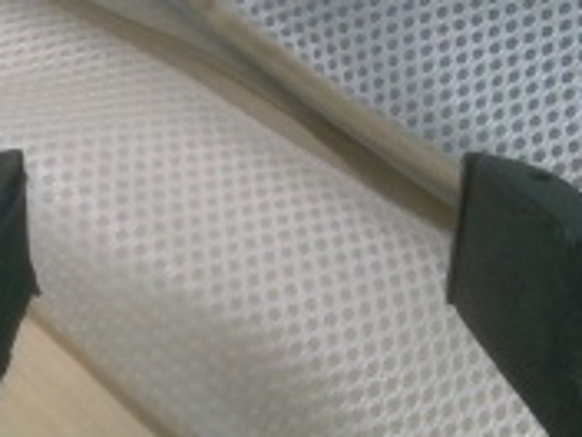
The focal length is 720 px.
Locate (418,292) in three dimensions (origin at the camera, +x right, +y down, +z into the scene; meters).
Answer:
(0.027, 0.016, 0.169)

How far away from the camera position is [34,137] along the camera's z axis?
168mm

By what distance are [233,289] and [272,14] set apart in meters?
0.065

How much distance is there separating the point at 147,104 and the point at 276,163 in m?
0.036

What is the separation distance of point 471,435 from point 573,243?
0.088m

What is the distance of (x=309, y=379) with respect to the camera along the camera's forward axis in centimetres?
15.9

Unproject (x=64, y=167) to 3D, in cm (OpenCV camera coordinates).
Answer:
(-5.4, -1.2, 16.6)

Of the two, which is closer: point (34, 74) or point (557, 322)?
point (557, 322)

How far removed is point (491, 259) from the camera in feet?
0.322

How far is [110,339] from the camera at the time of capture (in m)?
0.161

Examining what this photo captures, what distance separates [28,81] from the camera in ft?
0.578

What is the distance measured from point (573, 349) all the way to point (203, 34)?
5.12 inches

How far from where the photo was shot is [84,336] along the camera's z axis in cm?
16.2

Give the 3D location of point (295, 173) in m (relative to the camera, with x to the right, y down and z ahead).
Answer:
(0.001, -0.011, 0.175)

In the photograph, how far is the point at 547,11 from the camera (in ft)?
0.553

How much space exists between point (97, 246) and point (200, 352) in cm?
3.3

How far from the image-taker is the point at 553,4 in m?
0.168

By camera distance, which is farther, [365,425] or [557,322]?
[365,425]

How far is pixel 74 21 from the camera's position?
0.608 ft

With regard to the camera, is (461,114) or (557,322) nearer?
(557,322)

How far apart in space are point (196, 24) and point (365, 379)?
0.315ft
